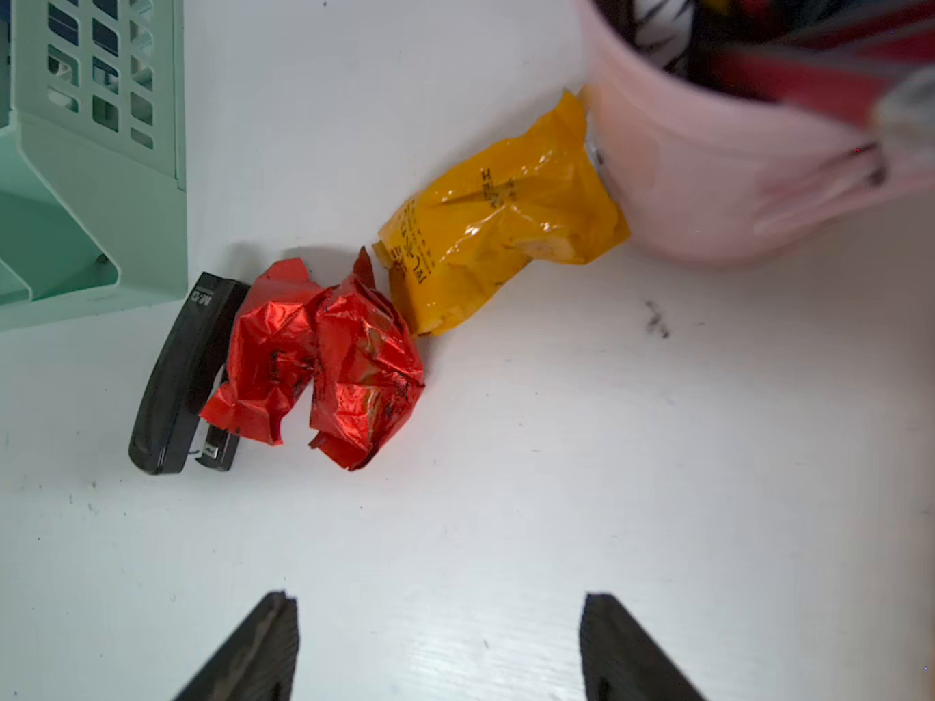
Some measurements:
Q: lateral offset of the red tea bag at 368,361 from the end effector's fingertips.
left: 2.7cm
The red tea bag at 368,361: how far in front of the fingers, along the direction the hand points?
around 11.7cm
